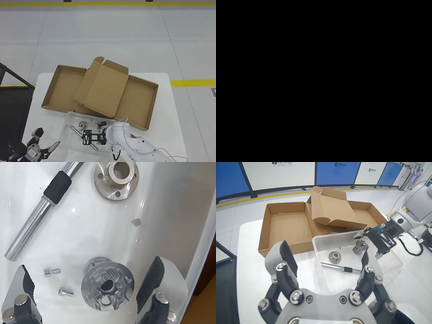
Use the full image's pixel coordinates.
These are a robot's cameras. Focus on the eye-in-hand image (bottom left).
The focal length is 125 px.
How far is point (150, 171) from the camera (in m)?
0.162
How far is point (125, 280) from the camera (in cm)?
11.3
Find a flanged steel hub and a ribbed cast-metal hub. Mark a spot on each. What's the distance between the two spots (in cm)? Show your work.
Flanged steel hub: at (110, 181), depth ≈ 14.6 cm
Ribbed cast-metal hub: at (97, 283), depth ≈ 11.3 cm
Offset in the image plane ≈ 11.3 cm
Depth offset = 14.6 − 11.3 = 3.3 cm
Distance = √(offset in the image plane² + depth offset²) = √(11.3² + 3.3²) = 11.8 cm
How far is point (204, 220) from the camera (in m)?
0.085
